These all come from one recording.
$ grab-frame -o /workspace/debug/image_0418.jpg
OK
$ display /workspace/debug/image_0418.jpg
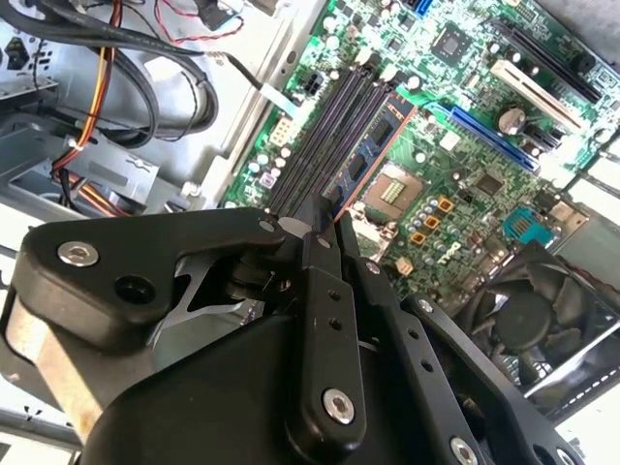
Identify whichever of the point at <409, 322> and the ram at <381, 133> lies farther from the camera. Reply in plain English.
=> The farther one is the ram at <381, 133>.
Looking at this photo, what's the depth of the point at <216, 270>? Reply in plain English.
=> 11 cm from the camera.
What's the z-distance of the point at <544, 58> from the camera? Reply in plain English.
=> I'd say 26 cm.
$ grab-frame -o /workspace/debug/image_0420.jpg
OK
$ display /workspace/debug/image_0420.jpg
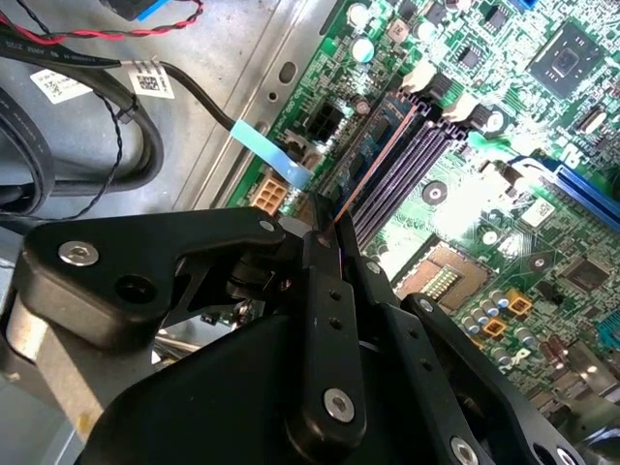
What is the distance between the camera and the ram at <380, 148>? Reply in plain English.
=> The camera is 16 cm from the ram at <380, 148>.
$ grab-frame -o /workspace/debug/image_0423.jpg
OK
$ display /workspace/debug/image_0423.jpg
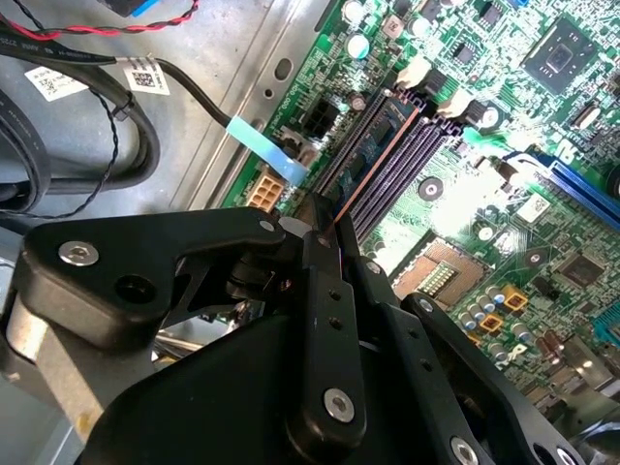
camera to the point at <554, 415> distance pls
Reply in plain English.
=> I'd say 24 cm.
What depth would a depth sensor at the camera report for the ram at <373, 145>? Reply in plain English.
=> Its depth is about 15 cm.
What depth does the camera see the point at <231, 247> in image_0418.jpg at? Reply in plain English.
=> The depth is 10 cm.
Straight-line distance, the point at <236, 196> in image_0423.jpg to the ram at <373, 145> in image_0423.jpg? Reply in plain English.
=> 7 cm or so.
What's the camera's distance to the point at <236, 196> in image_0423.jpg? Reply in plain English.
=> It's 18 cm away.
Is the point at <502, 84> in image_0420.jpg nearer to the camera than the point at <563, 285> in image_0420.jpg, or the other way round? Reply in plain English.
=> The point at <502, 84> in image_0420.jpg sits closer.
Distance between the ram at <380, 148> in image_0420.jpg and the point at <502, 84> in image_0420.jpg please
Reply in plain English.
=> Straight line: 6 cm.
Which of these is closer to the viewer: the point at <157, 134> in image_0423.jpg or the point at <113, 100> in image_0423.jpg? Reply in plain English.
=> The point at <113, 100> in image_0423.jpg.
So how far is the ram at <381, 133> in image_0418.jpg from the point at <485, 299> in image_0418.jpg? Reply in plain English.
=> It's about 22 cm.
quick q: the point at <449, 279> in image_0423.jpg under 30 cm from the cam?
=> Yes.
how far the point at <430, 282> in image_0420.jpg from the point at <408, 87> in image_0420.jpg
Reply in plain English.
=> ~11 cm
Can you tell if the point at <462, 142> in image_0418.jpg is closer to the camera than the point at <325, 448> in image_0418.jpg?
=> No.
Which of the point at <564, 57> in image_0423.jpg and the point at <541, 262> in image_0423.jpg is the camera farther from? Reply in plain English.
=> The point at <541, 262> in image_0423.jpg, by depth.
